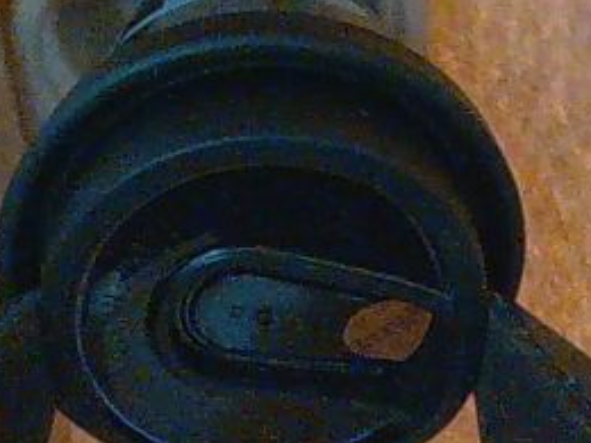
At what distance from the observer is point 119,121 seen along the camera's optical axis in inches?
5.20

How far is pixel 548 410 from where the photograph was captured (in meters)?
0.10

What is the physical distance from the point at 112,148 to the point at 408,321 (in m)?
0.05

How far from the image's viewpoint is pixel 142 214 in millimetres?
130

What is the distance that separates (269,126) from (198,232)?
0.065 feet

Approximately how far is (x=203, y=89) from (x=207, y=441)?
55 mm

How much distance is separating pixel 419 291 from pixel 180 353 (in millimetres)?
38

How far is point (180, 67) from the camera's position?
0.13m

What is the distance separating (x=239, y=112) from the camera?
0.413 ft

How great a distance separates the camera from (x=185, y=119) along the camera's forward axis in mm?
126

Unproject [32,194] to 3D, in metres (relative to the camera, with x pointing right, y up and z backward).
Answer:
(-0.040, 0.004, -0.135)

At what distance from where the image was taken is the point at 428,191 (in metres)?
0.13

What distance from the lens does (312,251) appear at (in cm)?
13.4

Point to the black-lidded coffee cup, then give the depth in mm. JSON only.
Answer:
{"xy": [260, 303], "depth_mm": 136}

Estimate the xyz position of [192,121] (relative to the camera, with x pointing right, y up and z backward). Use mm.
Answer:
(-15, 14, -125)
